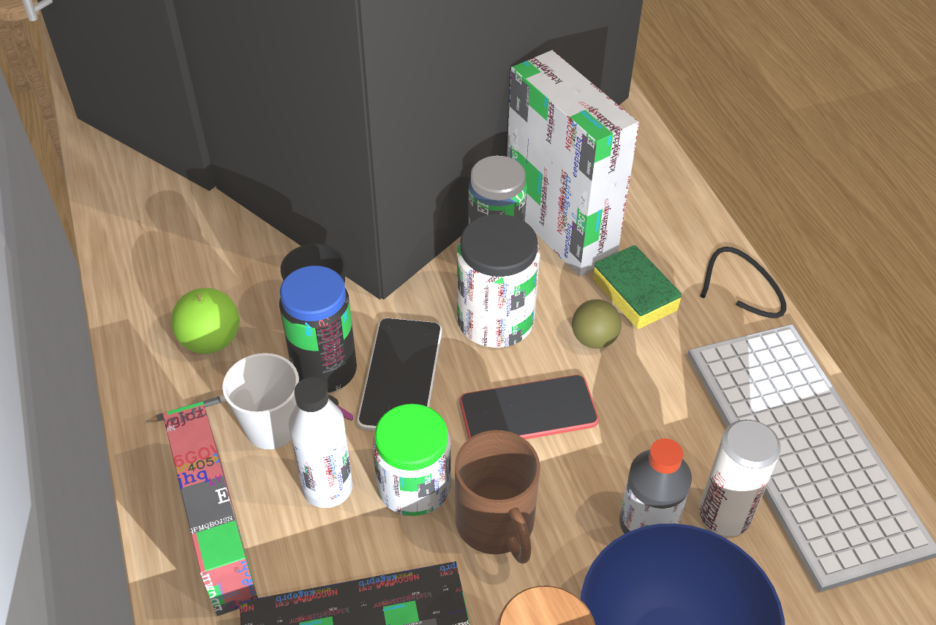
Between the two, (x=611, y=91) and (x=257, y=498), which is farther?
(x=611, y=91)

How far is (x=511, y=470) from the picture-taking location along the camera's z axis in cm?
107.7

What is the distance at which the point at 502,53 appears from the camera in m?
1.196

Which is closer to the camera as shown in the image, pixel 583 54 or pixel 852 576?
pixel 852 576

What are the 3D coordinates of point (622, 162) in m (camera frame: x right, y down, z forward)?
(0.171, -0.165, 1.190)

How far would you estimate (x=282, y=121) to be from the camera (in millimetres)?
1175

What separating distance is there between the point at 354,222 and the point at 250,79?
0.190m

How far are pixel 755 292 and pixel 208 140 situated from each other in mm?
688

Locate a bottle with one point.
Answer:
[319,445]

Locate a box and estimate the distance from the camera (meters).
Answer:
(209, 509), 0.987 meters

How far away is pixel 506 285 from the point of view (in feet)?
3.734

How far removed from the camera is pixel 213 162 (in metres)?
1.351

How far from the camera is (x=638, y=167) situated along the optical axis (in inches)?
56.04

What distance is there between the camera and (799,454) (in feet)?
3.659

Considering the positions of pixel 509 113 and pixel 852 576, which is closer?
pixel 852 576

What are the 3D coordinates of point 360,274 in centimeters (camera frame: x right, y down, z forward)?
(-12.6, -4.4, 126.6)

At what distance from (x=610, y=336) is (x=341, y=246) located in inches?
12.94

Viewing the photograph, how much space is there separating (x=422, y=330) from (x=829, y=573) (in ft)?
1.642

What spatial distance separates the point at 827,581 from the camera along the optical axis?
1026 mm
